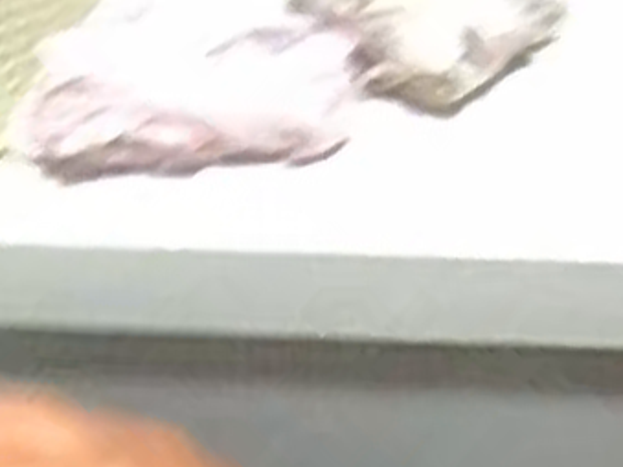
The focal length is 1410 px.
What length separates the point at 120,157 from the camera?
1.403ft

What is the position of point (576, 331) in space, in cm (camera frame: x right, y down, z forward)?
(8.0, 3.0, 42.2)

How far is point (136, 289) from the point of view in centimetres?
44.9

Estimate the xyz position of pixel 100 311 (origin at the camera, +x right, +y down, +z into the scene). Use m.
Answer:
(-0.067, 0.025, 0.458)

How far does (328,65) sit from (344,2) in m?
0.021

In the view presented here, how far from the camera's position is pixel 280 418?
0.557 m

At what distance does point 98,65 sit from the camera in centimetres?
41.2

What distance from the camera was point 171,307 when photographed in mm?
449

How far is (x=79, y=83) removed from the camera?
412 millimetres

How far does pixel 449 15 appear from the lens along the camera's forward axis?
1.348 ft

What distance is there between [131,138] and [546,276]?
12.7 cm

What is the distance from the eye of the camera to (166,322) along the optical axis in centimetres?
45.3

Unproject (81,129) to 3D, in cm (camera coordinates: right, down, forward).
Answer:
(-6.6, -3.0, 41.6)

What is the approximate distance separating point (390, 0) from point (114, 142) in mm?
91

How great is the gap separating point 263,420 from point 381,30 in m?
0.194

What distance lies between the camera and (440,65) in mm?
413

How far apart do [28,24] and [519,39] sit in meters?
0.146
